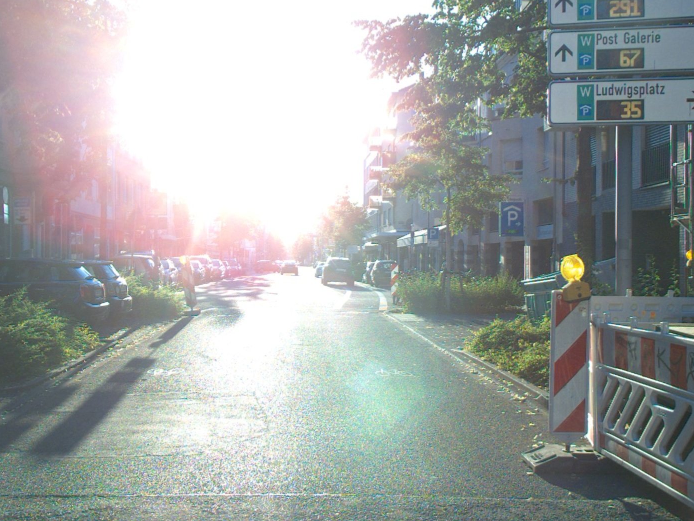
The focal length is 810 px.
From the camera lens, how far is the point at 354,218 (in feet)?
248

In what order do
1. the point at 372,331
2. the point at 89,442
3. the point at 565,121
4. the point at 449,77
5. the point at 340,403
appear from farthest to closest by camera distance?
the point at 372,331, the point at 449,77, the point at 565,121, the point at 340,403, the point at 89,442

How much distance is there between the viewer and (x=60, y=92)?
11449 mm

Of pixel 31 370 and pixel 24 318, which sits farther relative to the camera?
pixel 24 318

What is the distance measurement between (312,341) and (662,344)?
9.64m

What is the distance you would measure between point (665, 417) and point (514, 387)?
4500 millimetres

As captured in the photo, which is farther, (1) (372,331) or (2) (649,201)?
(2) (649,201)

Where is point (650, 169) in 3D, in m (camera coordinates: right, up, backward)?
(8.44, 2.42, -22.88)

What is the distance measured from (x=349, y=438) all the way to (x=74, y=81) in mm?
6611

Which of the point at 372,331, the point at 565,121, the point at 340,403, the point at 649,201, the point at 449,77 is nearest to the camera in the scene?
the point at 340,403

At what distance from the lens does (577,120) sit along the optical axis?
956cm

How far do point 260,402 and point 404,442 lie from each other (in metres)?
2.22

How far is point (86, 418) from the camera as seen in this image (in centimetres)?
788

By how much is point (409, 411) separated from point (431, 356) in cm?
475

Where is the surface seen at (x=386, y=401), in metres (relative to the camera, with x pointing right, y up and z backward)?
(0.42, -1.45, -8.75)

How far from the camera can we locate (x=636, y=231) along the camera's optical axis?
23.9 meters

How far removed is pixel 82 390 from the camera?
9.51m

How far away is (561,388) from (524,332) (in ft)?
20.0

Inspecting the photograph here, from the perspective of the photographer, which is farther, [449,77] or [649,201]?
[649,201]

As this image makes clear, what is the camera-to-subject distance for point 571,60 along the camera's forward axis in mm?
9575

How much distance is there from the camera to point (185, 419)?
776 centimetres

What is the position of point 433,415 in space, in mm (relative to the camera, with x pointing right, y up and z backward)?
(852, -1456, -8041)

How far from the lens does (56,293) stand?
14.9 meters
